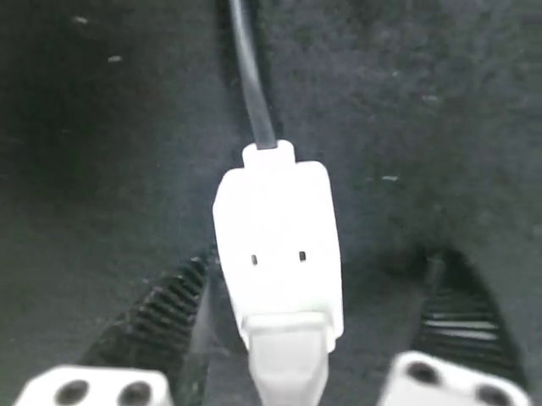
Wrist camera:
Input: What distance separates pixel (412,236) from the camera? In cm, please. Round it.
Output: Pixel (412,236) sits about 11 centimeters away.
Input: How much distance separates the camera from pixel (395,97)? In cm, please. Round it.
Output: About 9 centimeters.
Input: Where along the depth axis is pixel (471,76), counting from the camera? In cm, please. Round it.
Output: About 8 centimeters from the camera.
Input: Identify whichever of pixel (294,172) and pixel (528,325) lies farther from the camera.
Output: Pixel (528,325), I'd say.
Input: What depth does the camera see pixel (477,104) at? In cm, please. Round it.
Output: Estimated at 9 centimeters.
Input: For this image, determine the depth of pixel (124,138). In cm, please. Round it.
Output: I'd estimate 10 centimeters.
